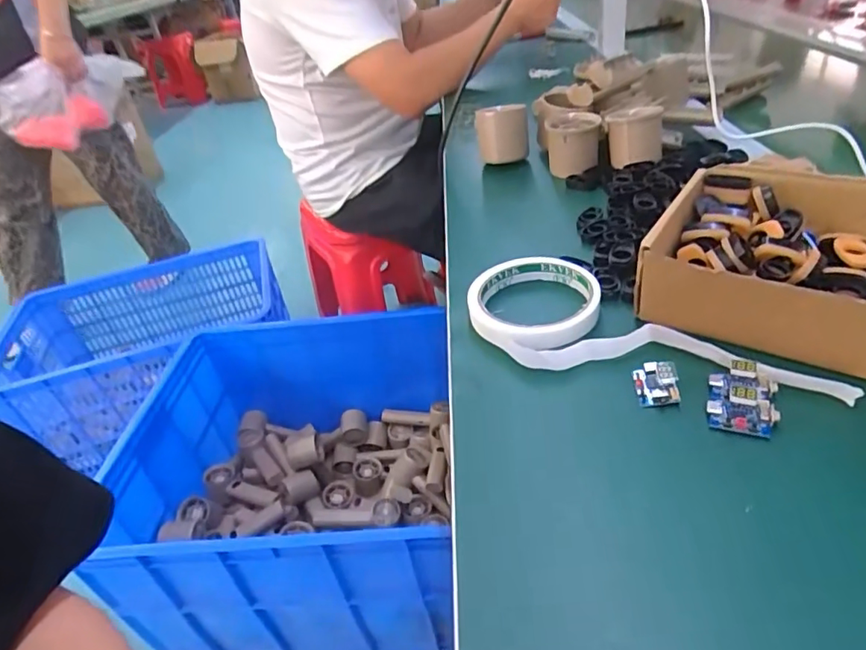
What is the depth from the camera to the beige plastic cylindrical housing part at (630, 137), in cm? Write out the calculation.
Edge pixels: (634, 107), (634, 164)
Actual size parallel to the image plane: about 6.0 cm
Size in pixels = 164 - 107 = 57 px
Focal length: about 550 px
Distance from the camera = focal length * actual size / size in pixels = 550 * 6.0 / 57 = 57.9 cm
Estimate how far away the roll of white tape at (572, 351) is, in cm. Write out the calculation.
Edge pixels: (509, 259), (850, 406)
Actual size parallel to the image plane: about 24.5 cm
Size in pixels = sqrt((850 - 509)^2 + (406 - 259)^2) = 371 px
Distance from the camera = focal length * actual size / size in pixels = 550 * 24.5 / 371 = 36.3 cm
